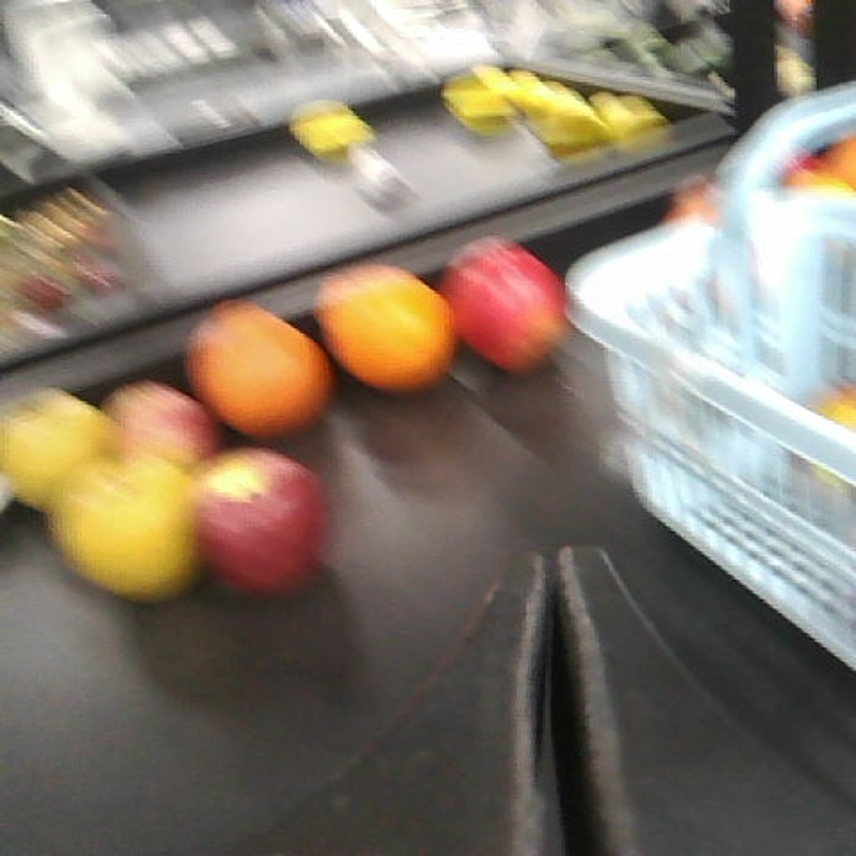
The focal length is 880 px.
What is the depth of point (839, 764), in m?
0.387
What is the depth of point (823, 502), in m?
0.377
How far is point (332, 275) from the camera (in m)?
0.868
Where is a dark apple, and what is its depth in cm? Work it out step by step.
Pixel: (505, 295)
Endpoints: (469, 347), (538, 261)
Size in the image = sqrt((538 - 469)^2 + (347 - 261)^2) = 110 px
Actual size ≈ 9.3 cm
Depth = focal length * actual size / size in the image = 880 * 9.3 / 110 = 74.4 cm
